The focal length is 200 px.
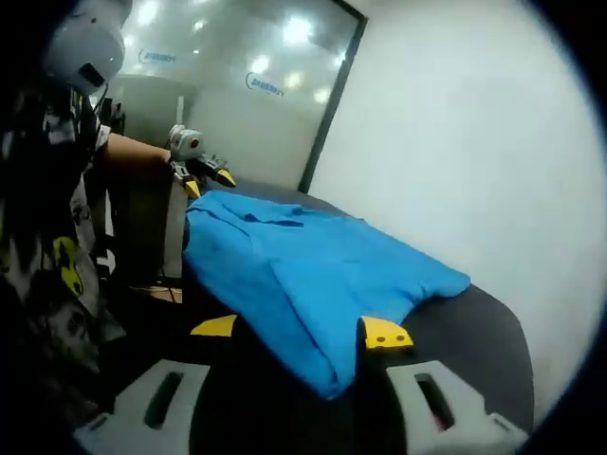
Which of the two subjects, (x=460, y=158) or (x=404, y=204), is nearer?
(x=460, y=158)

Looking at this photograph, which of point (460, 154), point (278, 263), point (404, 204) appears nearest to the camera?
point (278, 263)

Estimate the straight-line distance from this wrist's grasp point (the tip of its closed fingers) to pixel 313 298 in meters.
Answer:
0.037

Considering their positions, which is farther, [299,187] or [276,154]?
[299,187]

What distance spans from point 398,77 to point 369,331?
3.700 feet

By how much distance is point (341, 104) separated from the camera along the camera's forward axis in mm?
1069

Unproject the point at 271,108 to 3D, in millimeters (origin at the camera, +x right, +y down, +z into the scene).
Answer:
(-170, -664, 975)

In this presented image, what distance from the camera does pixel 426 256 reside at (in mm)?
533

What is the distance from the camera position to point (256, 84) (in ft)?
2.855

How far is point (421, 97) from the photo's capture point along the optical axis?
628 mm

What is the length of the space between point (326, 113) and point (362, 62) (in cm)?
46.5

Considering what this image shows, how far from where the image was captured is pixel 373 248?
39.6 centimetres

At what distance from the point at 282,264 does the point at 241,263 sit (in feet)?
0.143

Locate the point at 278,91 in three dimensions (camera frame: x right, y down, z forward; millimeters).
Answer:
(-133, -766, 941)

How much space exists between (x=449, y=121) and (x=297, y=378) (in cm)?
87.2

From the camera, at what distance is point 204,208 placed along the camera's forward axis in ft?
0.962

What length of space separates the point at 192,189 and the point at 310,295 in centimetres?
32.5

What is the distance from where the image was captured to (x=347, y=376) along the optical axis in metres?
0.089

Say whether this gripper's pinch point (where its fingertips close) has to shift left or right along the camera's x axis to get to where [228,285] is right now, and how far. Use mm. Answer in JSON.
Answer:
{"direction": "left", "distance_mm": 72}

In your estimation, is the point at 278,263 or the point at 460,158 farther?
the point at 460,158

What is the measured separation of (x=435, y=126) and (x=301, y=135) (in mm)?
775

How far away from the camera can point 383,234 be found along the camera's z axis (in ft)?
2.125

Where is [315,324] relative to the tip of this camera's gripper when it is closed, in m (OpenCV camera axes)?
(-0.002, 0.014, 0.003)

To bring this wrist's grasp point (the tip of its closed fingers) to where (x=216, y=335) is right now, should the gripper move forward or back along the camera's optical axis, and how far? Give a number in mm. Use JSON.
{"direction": "back", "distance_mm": 51}

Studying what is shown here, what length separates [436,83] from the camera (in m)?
0.553

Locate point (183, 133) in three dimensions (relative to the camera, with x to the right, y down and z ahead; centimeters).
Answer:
(-26.5, -21.0, 35.6)

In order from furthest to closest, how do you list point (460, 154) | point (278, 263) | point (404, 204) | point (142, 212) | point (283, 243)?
point (142, 212) → point (404, 204) → point (460, 154) → point (283, 243) → point (278, 263)
